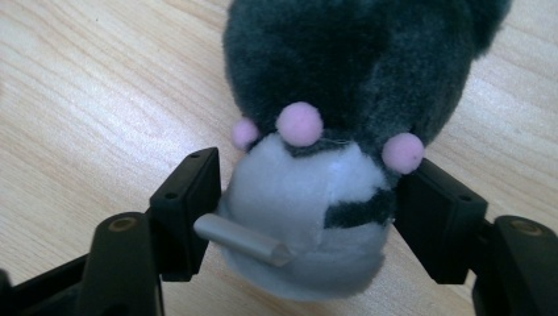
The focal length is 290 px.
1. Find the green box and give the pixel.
Green box not found.
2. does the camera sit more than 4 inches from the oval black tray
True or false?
Not in view.
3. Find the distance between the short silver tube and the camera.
Approximately 2.5 inches.
